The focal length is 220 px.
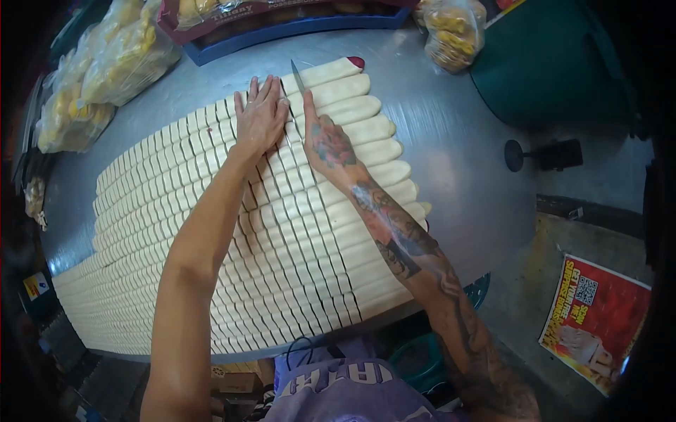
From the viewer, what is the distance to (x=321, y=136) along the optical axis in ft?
1.108

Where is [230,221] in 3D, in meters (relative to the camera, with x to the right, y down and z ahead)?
(-0.149, 0.010, 0.306)

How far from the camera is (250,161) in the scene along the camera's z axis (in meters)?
0.356

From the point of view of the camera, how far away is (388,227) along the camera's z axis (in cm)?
31.5

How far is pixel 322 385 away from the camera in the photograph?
0.829 ft

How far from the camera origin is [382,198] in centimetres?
32.1

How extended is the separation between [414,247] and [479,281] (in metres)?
0.981

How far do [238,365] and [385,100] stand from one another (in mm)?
1928

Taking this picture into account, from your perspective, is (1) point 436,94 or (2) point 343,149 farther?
(1) point 436,94

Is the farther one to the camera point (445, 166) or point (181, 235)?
point (445, 166)

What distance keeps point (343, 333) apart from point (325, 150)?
0.501 metres

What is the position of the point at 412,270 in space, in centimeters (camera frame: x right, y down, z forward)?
(12.6, 8.5, 30.4)

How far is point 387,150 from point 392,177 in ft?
0.199

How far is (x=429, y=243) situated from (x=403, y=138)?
29.1cm

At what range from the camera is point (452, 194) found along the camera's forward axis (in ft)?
1.701

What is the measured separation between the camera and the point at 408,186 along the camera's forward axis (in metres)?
0.474

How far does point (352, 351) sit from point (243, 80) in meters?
0.732

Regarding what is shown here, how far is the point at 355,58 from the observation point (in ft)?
1.344

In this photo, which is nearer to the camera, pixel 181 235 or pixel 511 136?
pixel 181 235

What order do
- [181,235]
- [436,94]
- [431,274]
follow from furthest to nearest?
1. [436,94]
2. [431,274]
3. [181,235]

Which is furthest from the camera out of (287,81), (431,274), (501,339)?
(501,339)

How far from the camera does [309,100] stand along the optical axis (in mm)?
361

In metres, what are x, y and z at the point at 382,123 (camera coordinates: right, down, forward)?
(0.119, -0.205, 0.446)
